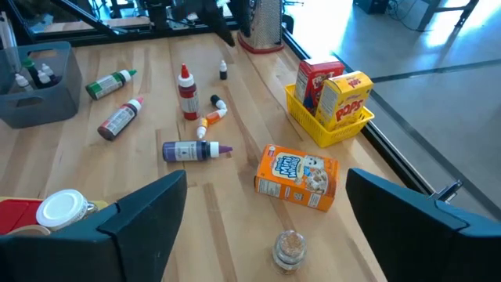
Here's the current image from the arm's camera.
Query: Which side of the gripper, right or left, faces toward the purple bottle located at (182, 151) in the camera image?
Result: left
Query: Suppose the red-capped bottle located at (186, 85) were carried across to the other side of the gripper. Would the gripper then be to the left of it, as the camera sees it?
Result: yes
